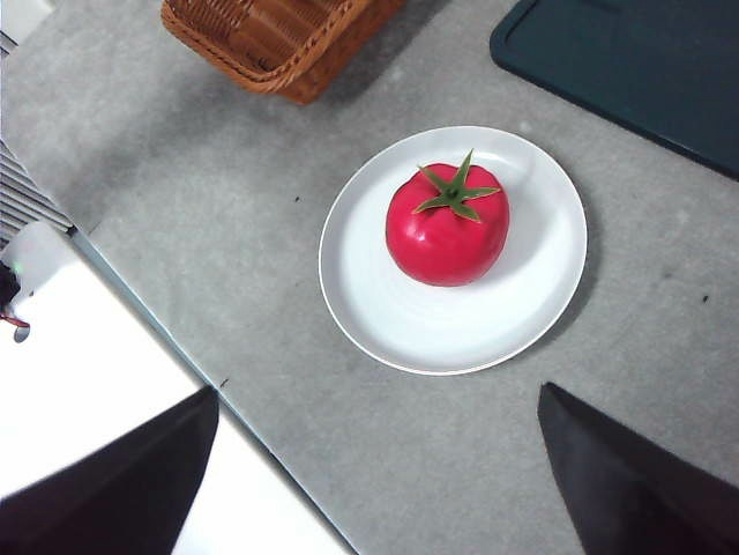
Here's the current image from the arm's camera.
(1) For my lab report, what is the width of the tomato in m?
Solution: 0.083m.
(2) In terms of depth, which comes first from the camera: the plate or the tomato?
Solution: The tomato.
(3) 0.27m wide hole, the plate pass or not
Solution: Yes.
